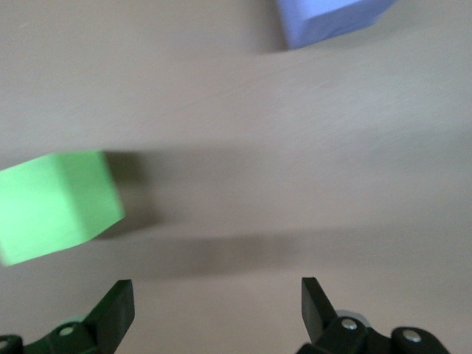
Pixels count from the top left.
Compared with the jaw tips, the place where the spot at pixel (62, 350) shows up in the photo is lower.
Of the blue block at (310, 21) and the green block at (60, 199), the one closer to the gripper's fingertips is the green block.
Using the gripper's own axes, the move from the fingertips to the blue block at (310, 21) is 0.055 m to the right, 0.152 m up and 0.024 m forward.
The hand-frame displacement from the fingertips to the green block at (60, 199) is 0.098 m to the left, 0.045 m up and 0.016 m forward.
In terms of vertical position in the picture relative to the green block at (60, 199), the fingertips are further down.
